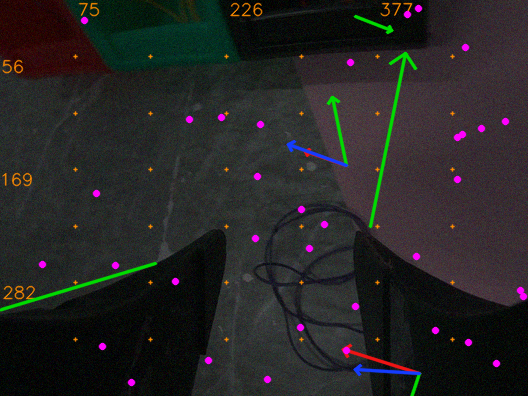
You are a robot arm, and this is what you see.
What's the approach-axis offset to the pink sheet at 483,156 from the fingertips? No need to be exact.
7 cm
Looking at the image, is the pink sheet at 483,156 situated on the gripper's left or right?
right
